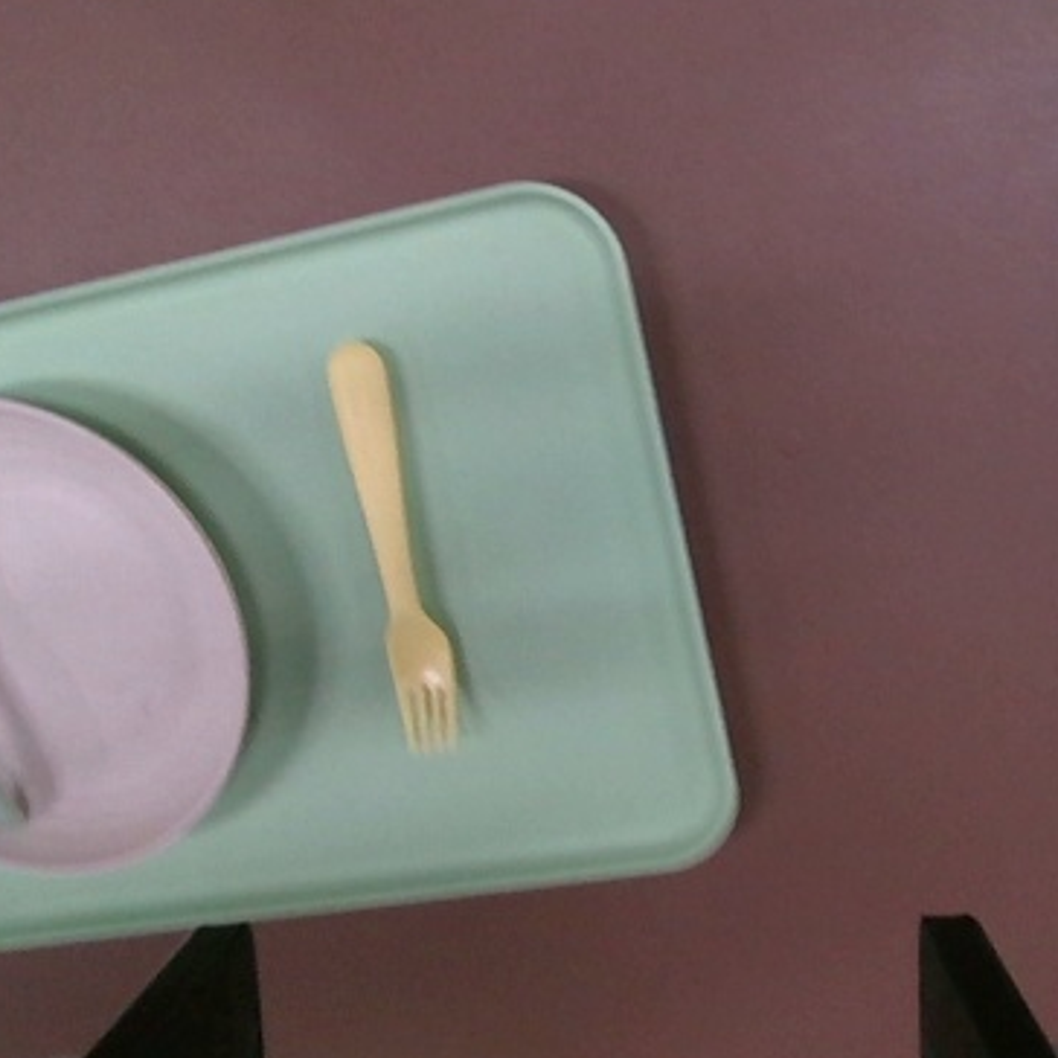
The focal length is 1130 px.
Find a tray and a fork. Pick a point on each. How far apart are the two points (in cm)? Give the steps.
Tray: at (574, 405), depth ≈ 40.8 cm
Fork: at (390, 536), depth ≈ 42.7 cm
Offset across the image ≈ 8.5 cm
Depth offset = 42.7 - 40.8 = 1.9 cm
Total distance = sqrt(offset across the image^2 + depth offset^2) = sqrt(8.5^2 + 1.9^2) = 8.7 cm
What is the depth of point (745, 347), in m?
0.397
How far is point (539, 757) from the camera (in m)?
0.447
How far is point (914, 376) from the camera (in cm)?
39.3
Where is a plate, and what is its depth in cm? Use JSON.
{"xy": [91, 667], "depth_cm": 45.6}
